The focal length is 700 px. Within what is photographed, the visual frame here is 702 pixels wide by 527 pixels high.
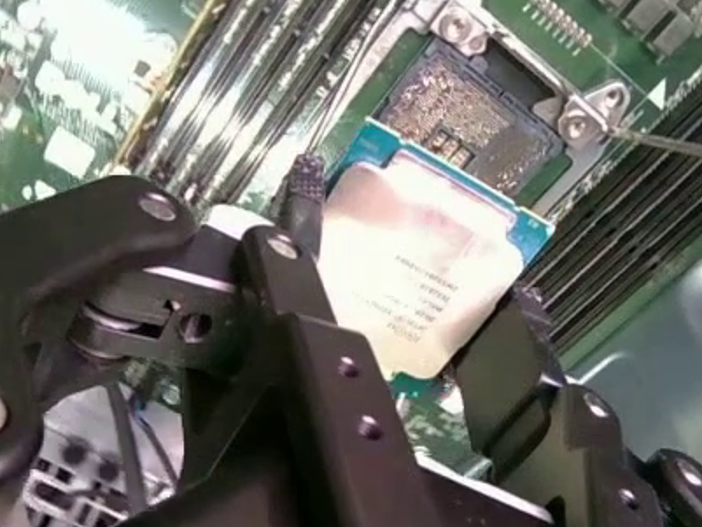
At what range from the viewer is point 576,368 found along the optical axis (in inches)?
9.97

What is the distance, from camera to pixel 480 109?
0.209 m

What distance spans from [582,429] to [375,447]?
49 mm

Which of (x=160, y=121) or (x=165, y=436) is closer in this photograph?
(x=160, y=121)

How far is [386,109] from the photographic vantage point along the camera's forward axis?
0.210m

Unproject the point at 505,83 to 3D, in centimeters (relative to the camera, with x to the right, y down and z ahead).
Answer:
(4.5, -5.2, 20.6)

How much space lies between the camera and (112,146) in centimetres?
22.2

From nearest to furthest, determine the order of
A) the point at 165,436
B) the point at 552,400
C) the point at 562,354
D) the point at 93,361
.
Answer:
the point at 93,361
the point at 552,400
the point at 562,354
the point at 165,436

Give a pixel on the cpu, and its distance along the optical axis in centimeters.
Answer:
(431, 270), 14.3 centimeters

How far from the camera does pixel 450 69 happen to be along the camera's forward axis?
204mm

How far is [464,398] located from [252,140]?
0.111 m

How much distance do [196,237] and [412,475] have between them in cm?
5.6

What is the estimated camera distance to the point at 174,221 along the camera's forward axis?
0.342ft

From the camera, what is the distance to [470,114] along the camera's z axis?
210mm

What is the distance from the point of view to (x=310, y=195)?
5.26 inches

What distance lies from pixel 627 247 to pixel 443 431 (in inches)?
3.98

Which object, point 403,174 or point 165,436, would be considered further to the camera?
point 165,436

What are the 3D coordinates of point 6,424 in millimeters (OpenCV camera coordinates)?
(-31, 14, 61)
